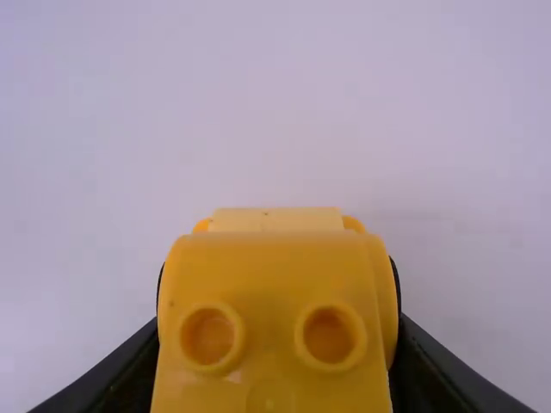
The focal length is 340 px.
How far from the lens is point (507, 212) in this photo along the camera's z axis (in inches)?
6.09

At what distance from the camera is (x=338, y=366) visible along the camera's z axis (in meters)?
0.06

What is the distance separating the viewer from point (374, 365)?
0.216 feet

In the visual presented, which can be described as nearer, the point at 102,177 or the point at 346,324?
the point at 346,324

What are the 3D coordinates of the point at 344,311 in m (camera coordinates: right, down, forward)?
(0.013, 0.020, 0.066)

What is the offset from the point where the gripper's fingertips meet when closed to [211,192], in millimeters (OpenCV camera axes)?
(-31, -43, 63)

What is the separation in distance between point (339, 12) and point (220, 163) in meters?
0.10

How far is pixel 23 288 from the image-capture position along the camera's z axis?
5.93 inches

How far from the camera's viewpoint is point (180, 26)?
0.573 feet

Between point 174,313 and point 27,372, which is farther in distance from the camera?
point 27,372

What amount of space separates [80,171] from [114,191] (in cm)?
2.0

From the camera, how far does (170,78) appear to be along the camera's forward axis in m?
0.17

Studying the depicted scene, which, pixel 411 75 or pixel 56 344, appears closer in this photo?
pixel 56 344

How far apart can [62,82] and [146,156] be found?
0.201ft

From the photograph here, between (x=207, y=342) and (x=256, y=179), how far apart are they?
0.331 feet

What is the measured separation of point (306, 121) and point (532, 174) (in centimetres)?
11.0

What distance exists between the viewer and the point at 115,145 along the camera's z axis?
0.534 feet

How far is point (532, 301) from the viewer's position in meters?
0.15

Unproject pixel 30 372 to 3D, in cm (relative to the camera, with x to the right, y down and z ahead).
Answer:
(-10.6, 7.0, 14.4)

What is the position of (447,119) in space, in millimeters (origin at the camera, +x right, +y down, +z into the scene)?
(83, -45, 163)

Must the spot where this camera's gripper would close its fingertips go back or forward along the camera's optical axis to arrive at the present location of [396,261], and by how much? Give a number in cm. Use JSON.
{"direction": "forward", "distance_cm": 5.6}

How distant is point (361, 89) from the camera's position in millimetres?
167

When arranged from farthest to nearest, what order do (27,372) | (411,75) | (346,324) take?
(411,75) → (27,372) → (346,324)

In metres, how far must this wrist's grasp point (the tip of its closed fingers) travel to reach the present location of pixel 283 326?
0.03

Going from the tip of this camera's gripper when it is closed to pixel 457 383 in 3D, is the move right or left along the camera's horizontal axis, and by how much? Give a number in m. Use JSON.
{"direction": "right", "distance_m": 0.031}

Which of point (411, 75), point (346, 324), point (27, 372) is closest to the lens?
point (346, 324)
